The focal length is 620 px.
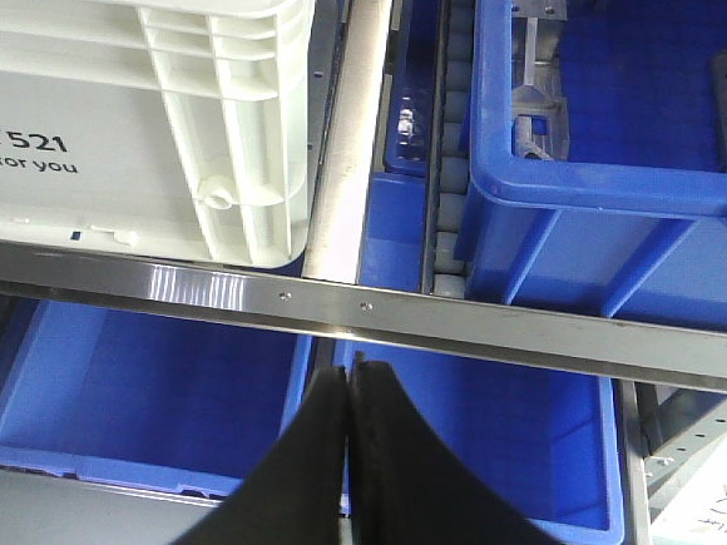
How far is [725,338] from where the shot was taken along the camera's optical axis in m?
0.43

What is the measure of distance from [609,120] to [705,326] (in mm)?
196

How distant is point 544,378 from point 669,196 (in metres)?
0.61

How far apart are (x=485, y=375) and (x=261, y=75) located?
66.8 centimetres

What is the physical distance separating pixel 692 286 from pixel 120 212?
0.36 metres

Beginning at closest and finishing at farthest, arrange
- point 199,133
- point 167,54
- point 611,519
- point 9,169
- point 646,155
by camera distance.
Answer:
point 167,54, point 199,133, point 9,169, point 646,155, point 611,519

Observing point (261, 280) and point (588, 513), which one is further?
point (588, 513)

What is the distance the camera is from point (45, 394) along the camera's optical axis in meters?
0.78

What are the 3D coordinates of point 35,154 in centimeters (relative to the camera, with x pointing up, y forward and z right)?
(6.7, 34.7, -18.5)

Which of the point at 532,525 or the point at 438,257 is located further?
the point at 438,257

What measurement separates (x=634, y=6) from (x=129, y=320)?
0.72 m

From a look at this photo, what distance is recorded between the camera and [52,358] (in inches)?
31.27

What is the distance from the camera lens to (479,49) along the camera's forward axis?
0.33m

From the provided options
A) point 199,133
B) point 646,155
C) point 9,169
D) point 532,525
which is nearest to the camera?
point 532,525

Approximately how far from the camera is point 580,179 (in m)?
0.29

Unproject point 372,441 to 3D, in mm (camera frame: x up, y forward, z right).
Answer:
(-25, 94, 1)

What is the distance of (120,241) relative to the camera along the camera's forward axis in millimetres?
418

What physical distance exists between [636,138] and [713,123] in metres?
0.07

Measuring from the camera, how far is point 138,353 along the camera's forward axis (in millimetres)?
850

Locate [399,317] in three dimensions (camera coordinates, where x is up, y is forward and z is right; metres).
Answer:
(-0.031, 0.428, 0.025)

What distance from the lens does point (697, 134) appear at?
52.7 cm

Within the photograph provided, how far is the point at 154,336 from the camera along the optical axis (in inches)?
33.87

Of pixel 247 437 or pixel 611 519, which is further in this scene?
pixel 247 437
